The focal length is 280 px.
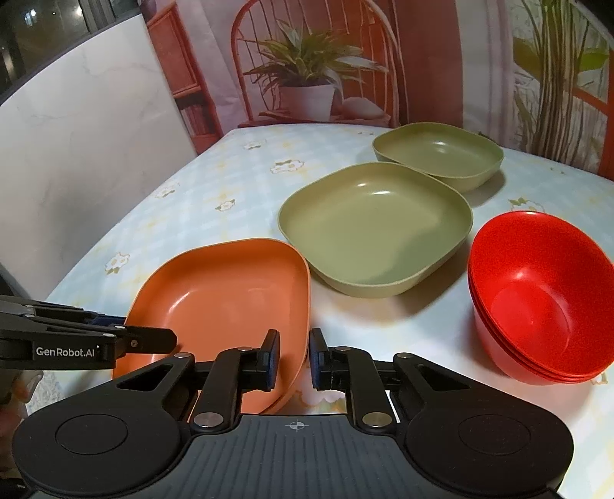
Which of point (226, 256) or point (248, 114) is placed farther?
point (248, 114)

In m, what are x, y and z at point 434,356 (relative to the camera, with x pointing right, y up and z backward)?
(0.087, -0.054, -0.156)

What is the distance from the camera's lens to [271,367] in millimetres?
96

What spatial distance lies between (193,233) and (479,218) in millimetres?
314

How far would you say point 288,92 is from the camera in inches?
22.80

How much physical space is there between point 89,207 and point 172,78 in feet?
1.734

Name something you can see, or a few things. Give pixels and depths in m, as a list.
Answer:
- potted plant [307,100]: 0.569 m
- white wall [77,173]: 0.744 m
- large green plate [376,227]: 0.250 m

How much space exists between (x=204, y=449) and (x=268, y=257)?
16.2 centimetres

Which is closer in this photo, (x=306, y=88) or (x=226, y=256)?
(x=226, y=256)

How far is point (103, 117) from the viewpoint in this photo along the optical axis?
74.2cm

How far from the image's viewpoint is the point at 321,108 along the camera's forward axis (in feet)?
1.859

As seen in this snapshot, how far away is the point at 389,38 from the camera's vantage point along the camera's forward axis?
367mm

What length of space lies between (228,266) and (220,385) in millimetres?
149

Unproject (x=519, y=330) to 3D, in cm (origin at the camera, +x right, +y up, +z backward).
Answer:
(15.1, -4.1, -14.4)

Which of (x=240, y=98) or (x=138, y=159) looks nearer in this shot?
(x=240, y=98)

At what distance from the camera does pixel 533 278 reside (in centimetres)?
15.6

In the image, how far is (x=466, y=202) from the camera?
0.204 m

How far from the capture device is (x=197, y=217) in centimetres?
34.9
